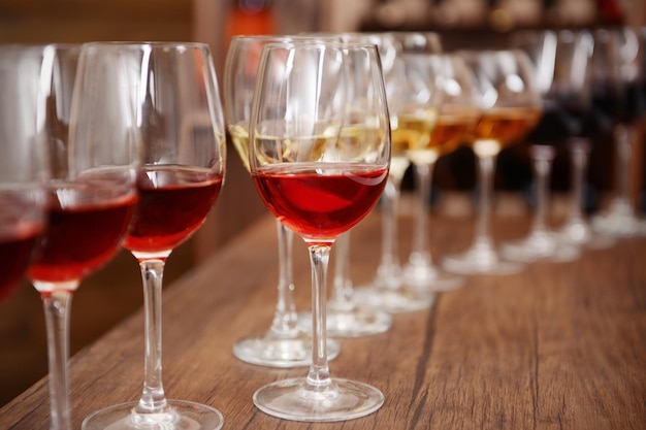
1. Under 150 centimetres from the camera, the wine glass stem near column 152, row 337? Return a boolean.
True
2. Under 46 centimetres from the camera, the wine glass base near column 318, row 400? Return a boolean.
False
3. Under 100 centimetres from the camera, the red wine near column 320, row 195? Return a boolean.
True
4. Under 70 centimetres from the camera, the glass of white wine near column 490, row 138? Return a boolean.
False
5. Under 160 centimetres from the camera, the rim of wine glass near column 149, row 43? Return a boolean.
True
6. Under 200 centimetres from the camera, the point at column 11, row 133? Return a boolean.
True
